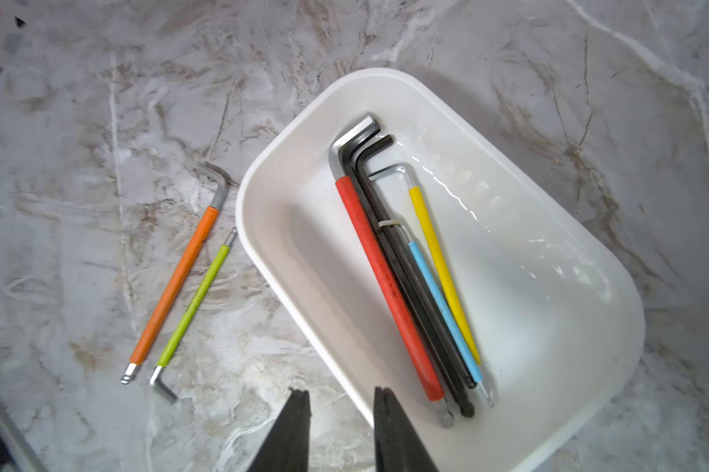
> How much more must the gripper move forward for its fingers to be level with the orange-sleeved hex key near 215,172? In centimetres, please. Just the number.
21.7
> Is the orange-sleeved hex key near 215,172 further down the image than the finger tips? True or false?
False
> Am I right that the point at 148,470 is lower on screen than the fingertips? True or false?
True
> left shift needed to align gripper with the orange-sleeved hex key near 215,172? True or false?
True
